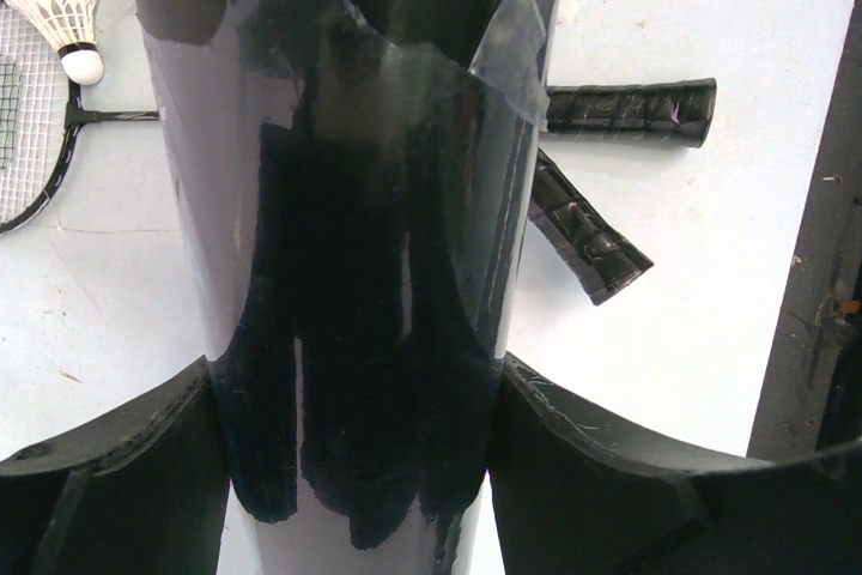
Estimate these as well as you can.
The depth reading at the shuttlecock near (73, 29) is 36 cm.
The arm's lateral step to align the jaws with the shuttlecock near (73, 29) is 21 cm left.
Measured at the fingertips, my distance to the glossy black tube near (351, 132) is 9 cm.
